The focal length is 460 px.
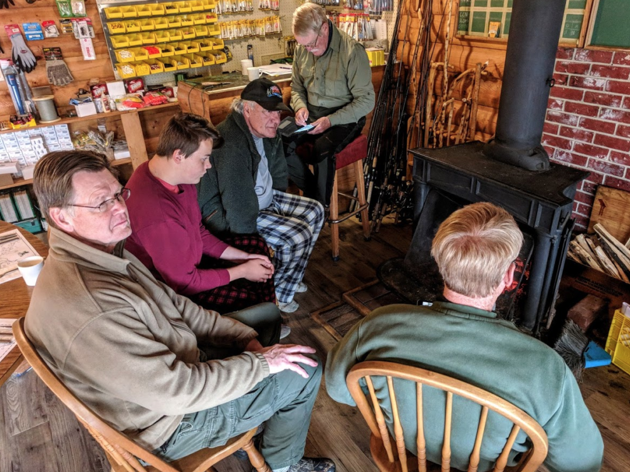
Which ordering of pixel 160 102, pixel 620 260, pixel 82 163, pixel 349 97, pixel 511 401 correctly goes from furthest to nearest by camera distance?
pixel 160 102, pixel 349 97, pixel 620 260, pixel 82 163, pixel 511 401

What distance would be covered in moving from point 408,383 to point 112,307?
2.41 feet

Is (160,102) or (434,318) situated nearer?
(434,318)

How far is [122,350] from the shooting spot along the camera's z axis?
110cm

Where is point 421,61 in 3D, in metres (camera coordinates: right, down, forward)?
(0.79, -1.30, 3.42)

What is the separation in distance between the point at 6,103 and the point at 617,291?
4118mm

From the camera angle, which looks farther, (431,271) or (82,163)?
(431,271)

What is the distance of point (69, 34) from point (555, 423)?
386 centimetres

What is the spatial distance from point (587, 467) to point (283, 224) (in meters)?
1.74

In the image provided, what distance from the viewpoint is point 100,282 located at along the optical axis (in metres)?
1.17

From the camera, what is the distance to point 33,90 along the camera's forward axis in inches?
134

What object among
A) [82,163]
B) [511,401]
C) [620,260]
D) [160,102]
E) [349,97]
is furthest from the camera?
[160,102]

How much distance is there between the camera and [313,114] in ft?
10.1

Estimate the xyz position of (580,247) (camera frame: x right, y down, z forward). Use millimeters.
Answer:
(1500, 65, 2602)

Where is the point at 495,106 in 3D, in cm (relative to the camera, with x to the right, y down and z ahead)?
(118, -85, 301)

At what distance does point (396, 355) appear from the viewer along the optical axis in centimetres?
107

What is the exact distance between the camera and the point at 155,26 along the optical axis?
143 inches

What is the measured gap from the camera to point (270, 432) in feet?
5.16

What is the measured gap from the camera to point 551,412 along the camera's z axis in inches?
39.8

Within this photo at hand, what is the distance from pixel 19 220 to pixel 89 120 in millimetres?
941

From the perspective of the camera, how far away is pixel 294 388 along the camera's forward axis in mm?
1484

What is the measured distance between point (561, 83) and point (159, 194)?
7.42 ft

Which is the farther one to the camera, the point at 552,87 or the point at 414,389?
the point at 552,87
